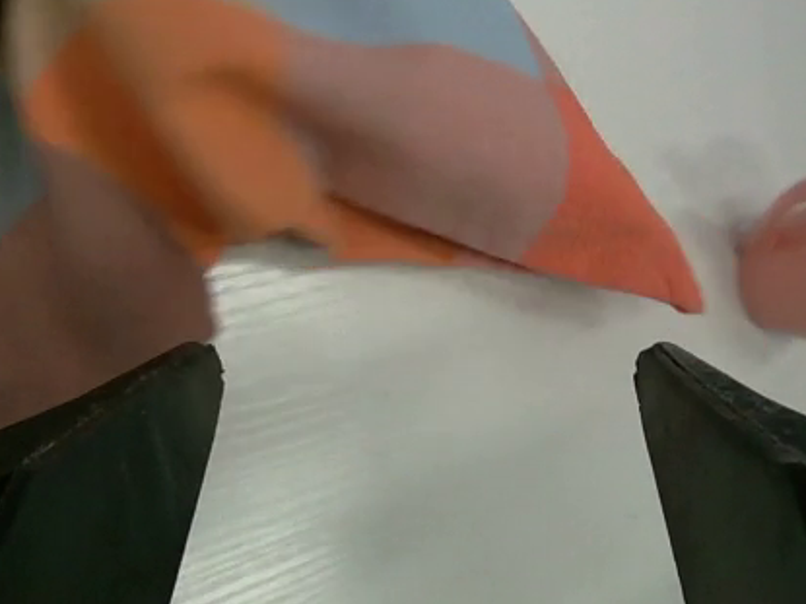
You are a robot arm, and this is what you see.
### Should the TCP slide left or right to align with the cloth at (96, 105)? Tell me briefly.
My answer: left.

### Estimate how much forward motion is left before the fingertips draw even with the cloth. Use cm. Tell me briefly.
Still 8 cm.

